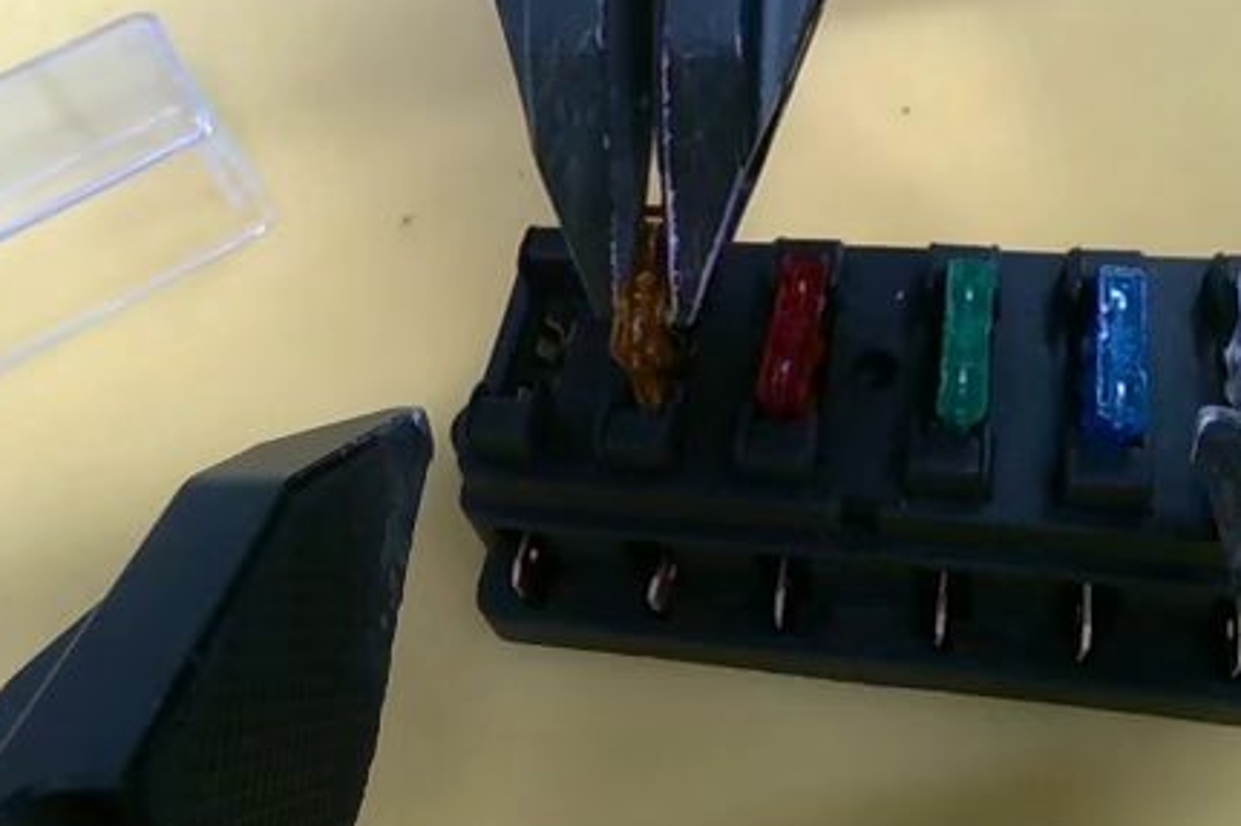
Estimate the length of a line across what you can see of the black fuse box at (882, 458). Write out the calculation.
Real size ~ 5.0 cm
Endpoints: (858, 680), (906, 251)
Size in the image = sqrt((906 - 858)**2 + (680 - 251)**2) = 432 px
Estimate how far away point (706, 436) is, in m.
0.123
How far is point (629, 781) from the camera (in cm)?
13.1
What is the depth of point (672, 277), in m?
0.115
